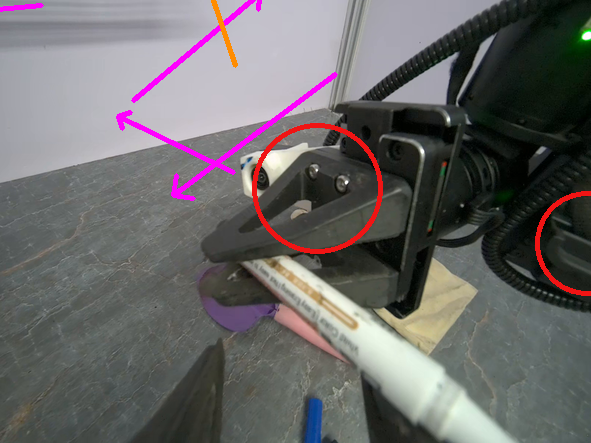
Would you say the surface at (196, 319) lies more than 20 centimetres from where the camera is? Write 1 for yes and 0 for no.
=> 1
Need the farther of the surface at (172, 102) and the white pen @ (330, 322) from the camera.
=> the surface at (172, 102)
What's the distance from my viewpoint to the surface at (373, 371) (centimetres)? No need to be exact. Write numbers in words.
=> six centimetres
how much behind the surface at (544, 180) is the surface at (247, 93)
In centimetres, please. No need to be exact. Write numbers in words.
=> forty-four centimetres
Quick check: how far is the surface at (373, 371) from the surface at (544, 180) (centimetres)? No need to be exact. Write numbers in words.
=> fourteen centimetres
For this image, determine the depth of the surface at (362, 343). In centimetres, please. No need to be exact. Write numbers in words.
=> seven centimetres
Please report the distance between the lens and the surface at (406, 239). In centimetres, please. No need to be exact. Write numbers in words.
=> ten centimetres
